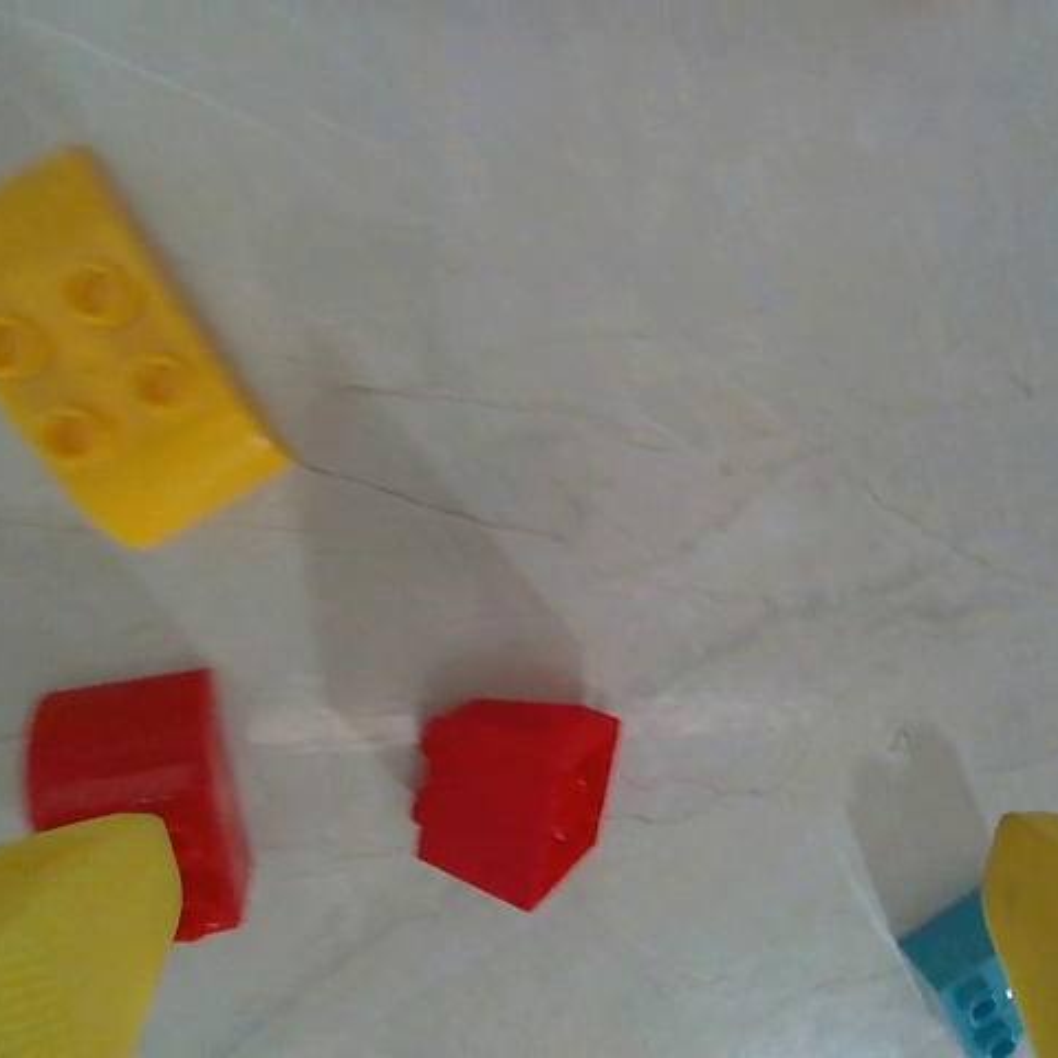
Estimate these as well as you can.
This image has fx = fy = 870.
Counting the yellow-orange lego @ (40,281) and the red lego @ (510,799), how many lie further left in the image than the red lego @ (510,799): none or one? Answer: one
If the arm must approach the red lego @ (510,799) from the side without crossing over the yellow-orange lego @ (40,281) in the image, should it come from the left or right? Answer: right
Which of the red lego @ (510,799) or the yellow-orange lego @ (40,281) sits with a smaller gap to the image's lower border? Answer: the red lego
